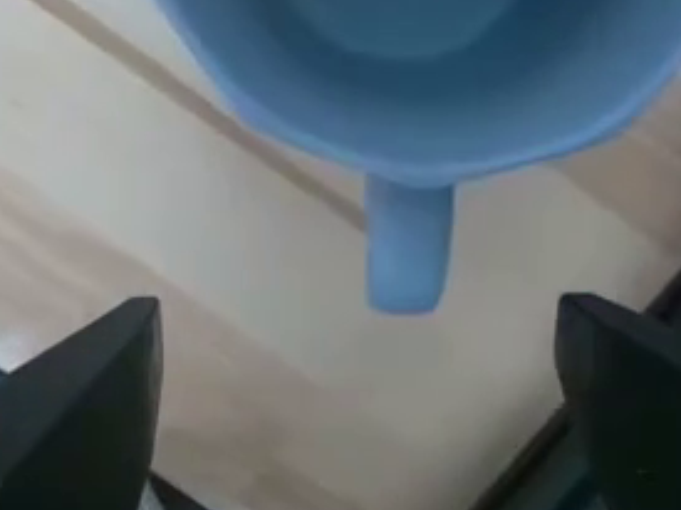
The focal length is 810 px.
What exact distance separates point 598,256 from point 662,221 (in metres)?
0.019

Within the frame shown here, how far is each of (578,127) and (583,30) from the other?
0.045 metres

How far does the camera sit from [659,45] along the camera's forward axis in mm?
114

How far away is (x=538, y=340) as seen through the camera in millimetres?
229

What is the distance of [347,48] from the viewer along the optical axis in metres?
0.202

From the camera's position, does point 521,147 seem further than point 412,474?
No

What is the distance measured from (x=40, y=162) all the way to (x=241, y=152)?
0.057 meters

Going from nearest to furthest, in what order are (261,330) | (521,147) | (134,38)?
1. (521,147)
2. (134,38)
3. (261,330)

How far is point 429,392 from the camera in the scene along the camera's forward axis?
0.235m

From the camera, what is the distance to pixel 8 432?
6.8 centimetres

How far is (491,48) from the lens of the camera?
0.195m

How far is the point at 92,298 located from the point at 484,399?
115 millimetres

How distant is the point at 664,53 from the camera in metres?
0.112

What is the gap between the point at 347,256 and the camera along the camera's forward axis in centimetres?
22.4

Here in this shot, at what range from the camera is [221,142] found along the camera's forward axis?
0.706ft

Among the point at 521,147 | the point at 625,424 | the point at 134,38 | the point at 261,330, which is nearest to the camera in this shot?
the point at 625,424

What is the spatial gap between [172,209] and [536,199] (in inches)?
3.88

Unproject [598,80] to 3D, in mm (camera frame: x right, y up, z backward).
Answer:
(39, 27, -124)

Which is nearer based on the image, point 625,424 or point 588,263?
point 625,424

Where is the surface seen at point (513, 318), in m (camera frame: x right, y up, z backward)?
(0.047, -0.017, -0.227)

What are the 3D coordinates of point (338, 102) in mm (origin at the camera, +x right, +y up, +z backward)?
(0, 25, -129)

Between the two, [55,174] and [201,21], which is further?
[55,174]

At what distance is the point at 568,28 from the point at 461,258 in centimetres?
7.9
